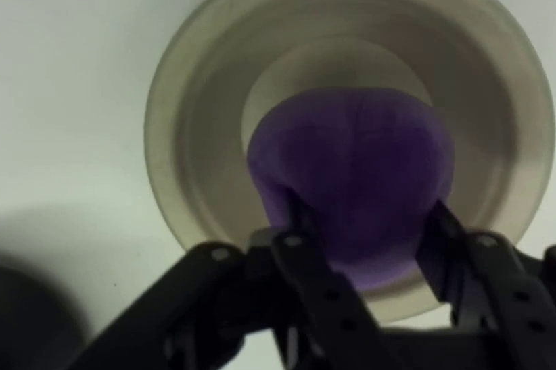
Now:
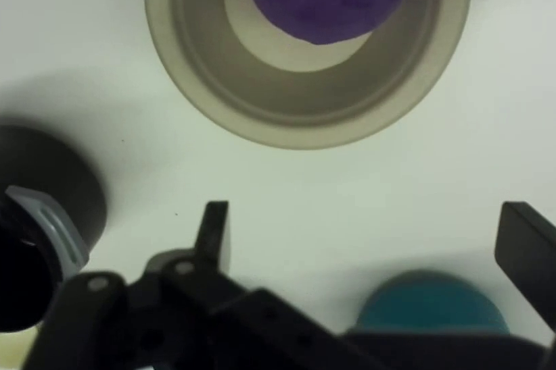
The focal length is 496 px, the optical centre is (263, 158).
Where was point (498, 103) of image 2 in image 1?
out of view
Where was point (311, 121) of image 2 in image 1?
hidden
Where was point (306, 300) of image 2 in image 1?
out of view
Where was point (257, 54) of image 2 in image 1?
hidden
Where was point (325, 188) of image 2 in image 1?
hidden
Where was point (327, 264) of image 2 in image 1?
out of view
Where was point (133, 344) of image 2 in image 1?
on the gripper
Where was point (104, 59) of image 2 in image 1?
[97, 196]
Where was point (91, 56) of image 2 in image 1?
[82, 192]
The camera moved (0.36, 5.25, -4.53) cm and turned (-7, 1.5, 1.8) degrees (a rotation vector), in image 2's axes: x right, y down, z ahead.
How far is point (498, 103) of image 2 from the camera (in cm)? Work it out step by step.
In image 1: out of view, so can't triangulate
Depth by eye ≈ 29.3 cm
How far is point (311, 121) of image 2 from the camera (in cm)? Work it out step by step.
In image 1: hidden, so can't triangulate
Depth by eye ≈ 28.0 cm
